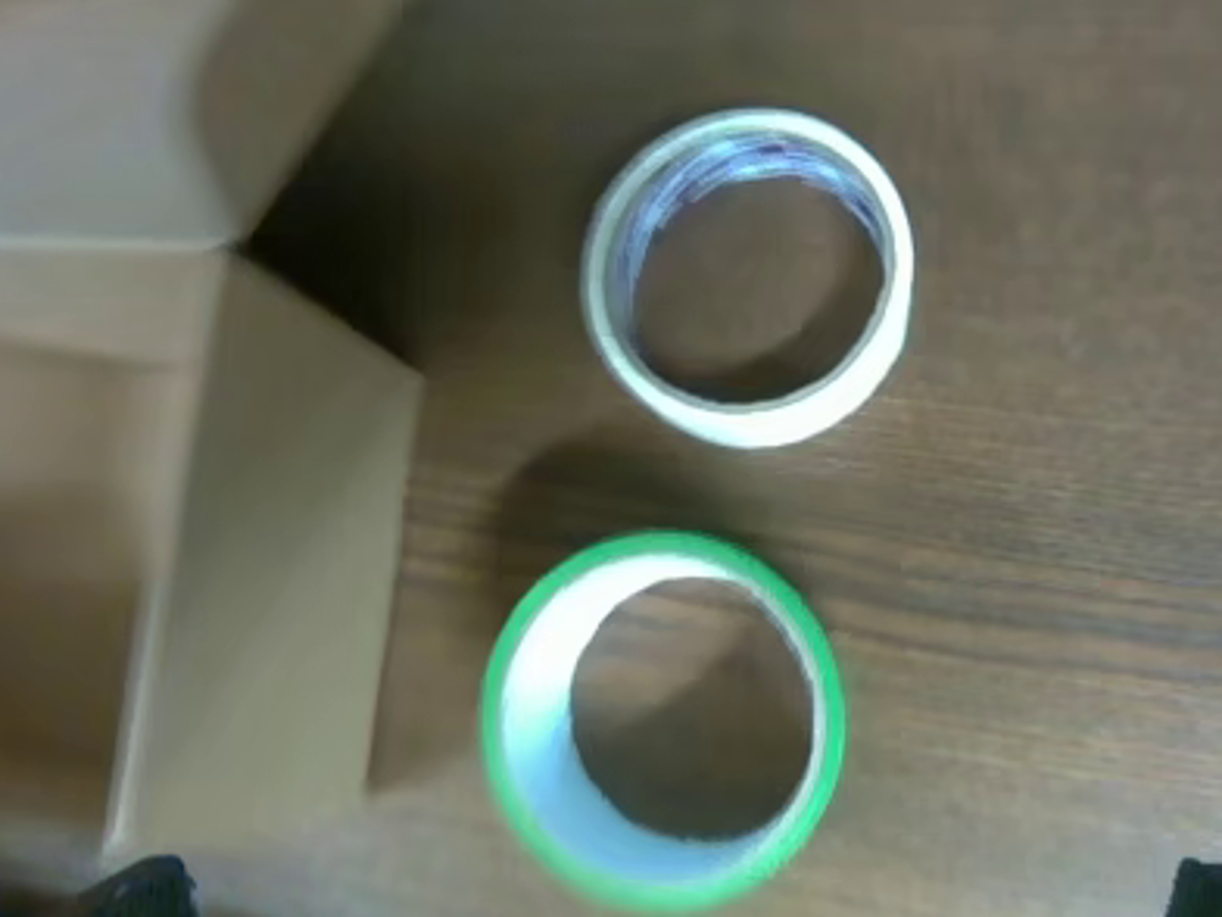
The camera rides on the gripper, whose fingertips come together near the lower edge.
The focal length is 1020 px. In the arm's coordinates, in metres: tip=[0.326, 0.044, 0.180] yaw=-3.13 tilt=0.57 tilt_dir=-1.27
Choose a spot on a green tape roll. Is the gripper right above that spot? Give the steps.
Green tape roll: at (649, 871)
Spot straight below the gripper: (807, 760)
Error right in the picture ≈ -0.040 m
Error up in the picture ≈ -0.030 m
Picture right, in the arm's axes = (cos(yaw), sin(yaw)) = (cos(-3.13), sin(-3.13)) = (-1.000, -0.012)
Picture up, in the arm's axes = (-sin(yaw), cos(yaw)) = (0.012, -1.000)
Move = error right × picture right + error up × picture up = -0.040 × (-1.000, -0.012) + (-0.030) × (0.012, -1.000) = (0.040, 0.030) m
Goal = tip + move = (0.326, 0.044) + (0.040, 0.030) = (0.366, 0.074) m
Length of the move = √(0.040² + 0.030²) = 0.050 m
Lined up (within 0.02 m)? 0.050 ≥ 0.02, so no
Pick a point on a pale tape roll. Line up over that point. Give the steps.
Pale tape roll: at (740, 148)
Spot straight below the gripper: (807, 760)
Error right in the picture ≈ -0.020 m
Error up in the picture ≈ 0.171 m
Picture right, in the arm's axes = (cos(yaw), sin(yaw)) = (cos(-3.13), sin(-3.13)) = (-1.000, -0.012)
Picture up, in the arm's axes = (-sin(yaw), cos(yaw)) = (0.012, -1.000)
Move = error right × picture right + error up × picture up = -0.020 × (-1.000, -0.012) + 0.171 × (0.012, -1.000) = (0.022, -0.171) m
Goal = tip + move = (0.326, 0.044) + (0.022, -0.171) = (0.348, -0.127) m
Length of the move = √(0.022² + (-0.171)²) = 0.172 m
Lined up before moving (within 0.02 m)? 0.172 ≥ 0.02, so no
